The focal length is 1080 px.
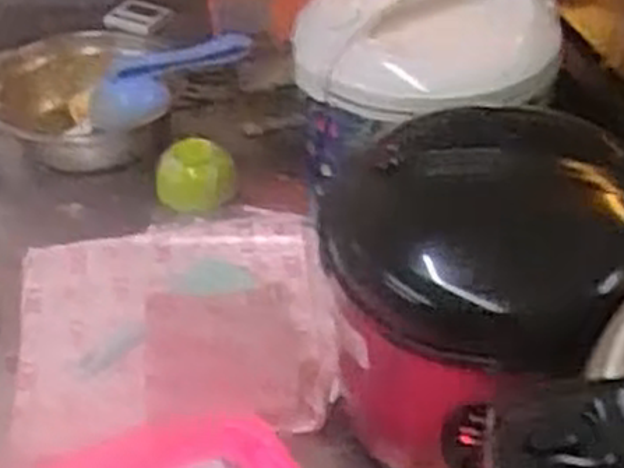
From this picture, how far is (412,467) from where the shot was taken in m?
0.849

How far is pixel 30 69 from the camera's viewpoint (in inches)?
52.99

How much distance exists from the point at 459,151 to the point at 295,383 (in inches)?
9.54

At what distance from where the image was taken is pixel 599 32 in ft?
3.793

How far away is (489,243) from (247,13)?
0.611 meters

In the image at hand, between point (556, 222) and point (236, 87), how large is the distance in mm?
597

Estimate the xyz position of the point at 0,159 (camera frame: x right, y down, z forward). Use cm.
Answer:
(-36.4, -8.6, 129.3)

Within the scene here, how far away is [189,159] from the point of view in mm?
1173

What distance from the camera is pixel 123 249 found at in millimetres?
1105

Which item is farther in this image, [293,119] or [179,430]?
[293,119]

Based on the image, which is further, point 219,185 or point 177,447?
point 219,185

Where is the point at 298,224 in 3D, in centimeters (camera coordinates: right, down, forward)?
(-1.4, -1.0, 109.9)

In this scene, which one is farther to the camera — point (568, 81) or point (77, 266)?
point (77, 266)

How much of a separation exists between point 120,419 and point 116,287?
0.563 feet

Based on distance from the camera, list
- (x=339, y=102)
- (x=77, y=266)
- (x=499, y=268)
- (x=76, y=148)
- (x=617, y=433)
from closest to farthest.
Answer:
(x=617, y=433), (x=499, y=268), (x=339, y=102), (x=77, y=266), (x=76, y=148)

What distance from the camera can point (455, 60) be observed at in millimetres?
947

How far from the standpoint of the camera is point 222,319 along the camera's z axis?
871mm

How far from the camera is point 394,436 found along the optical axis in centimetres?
85.3

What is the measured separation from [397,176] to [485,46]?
0.224 m

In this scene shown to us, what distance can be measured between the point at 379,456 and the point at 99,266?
37.9cm

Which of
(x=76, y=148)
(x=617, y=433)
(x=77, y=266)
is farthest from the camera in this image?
(x=76, y=148)

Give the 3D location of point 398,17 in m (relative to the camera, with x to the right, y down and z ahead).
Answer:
(0.080, -0.199, 0.996)

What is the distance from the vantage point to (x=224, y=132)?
50.66 inches
